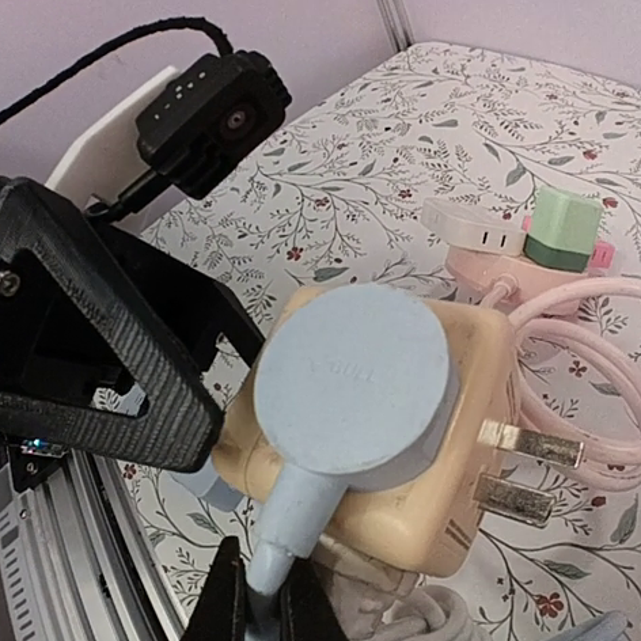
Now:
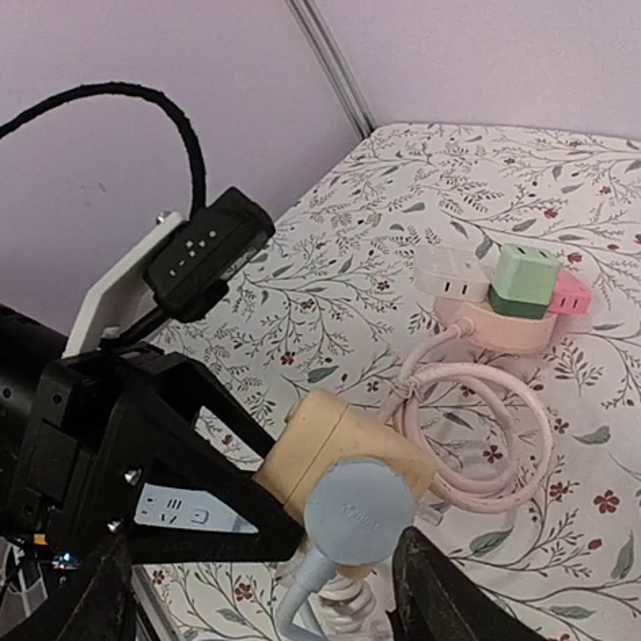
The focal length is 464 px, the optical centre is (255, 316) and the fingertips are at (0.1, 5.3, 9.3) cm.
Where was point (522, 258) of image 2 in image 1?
[569, 200]
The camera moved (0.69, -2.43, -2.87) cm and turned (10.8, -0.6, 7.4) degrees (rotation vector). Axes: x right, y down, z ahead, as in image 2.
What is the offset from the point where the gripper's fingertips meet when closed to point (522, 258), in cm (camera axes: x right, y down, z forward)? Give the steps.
Match in image 1: (569, 200)
Lens distortion: too large to triangulate
Estimated depth: about 27.4 cm
Right of the camera: about 17.9 cm
Down from the camera: about -3.9 cm
Offset = (right, down, depth) - fingertips = (17.9, -3.9, 27.4) - (0.1, 5.3, 9.3) = (17.8, -9.2, 18.1) cm
Between the fingers? no
